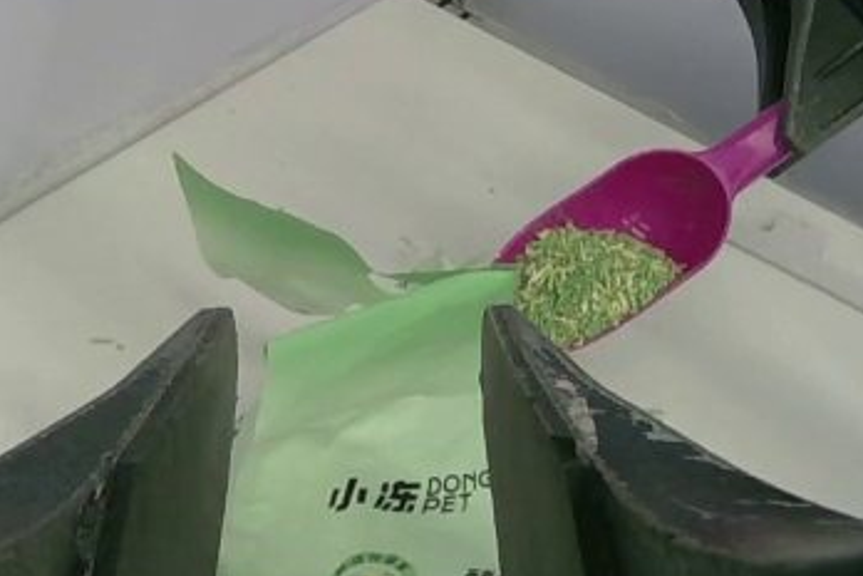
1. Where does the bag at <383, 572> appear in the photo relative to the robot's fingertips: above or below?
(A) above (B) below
B
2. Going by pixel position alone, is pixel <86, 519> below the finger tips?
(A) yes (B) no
A
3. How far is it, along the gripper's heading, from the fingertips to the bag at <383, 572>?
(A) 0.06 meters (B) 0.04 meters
B
